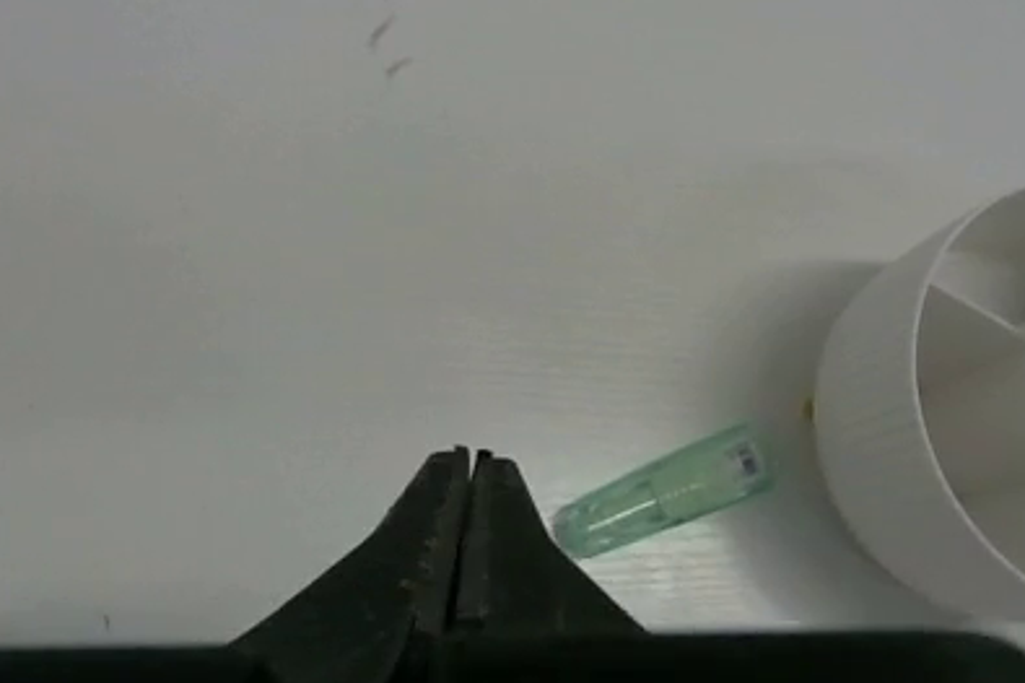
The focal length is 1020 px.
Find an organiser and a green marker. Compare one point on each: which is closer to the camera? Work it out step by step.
Organiser: at (878, 432), depth ≈ 33.5 cm
Green marker: at (663, 492), depth ≈ 37.8 cm
Compare the depths: 33.5 < 37.8
Answer: organiser
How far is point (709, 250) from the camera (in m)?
0.42
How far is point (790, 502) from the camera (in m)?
0.40
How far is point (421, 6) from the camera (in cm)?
42.1
